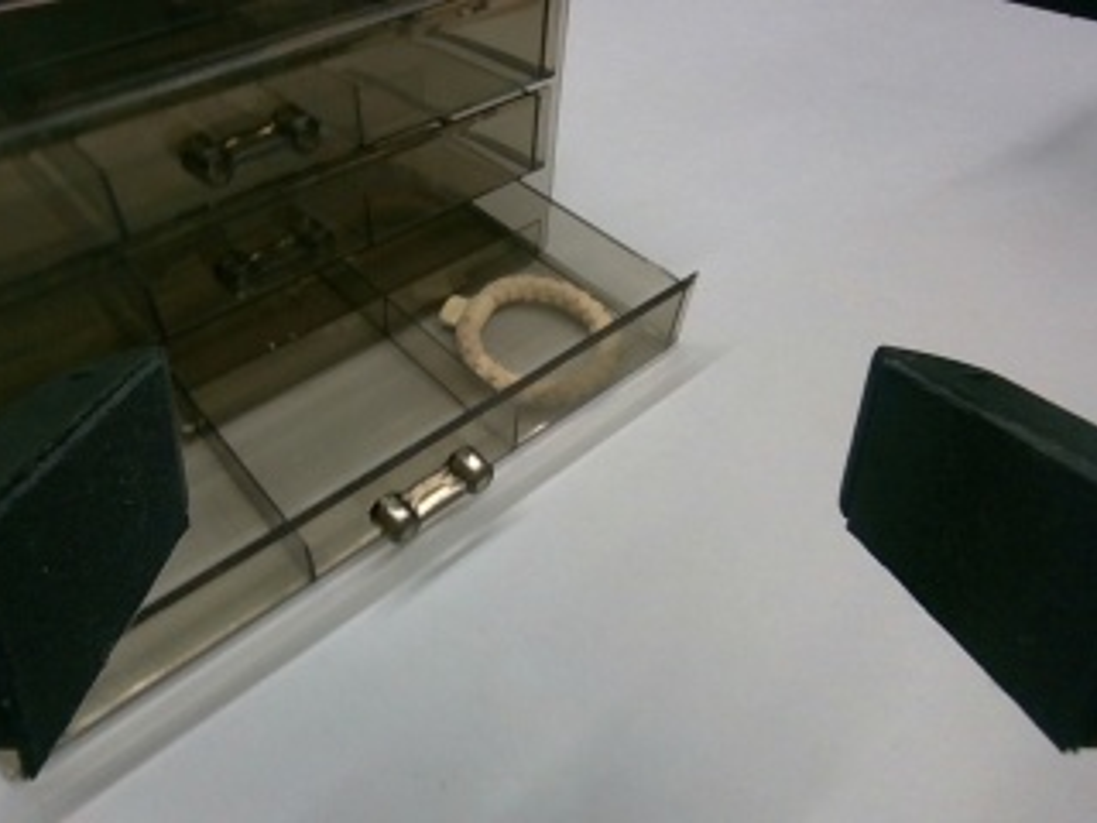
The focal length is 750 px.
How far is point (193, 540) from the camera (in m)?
0.210
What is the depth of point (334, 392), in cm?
24.9
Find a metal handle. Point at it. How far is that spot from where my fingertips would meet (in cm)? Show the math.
Where the fingertips would meet: pixel (526, 425), depth ~ 11.2 cm
Metal handle: pixel (406, 509), depth ~ 19.6 cm
Forward = object depth - fingertip depth = 19.6 - 11.2 = 8.4 cm
Right of the fingertips ~ -2.4 cm
Down from the fingertips ~ 2.4 cm
Straight-line distance = sqrt(forward**2 + right**2 + down**2) = sqrt(8.4**2 + (-2.4)**2 + 2.4**2) = 9.1 cm
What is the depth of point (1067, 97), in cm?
41.4
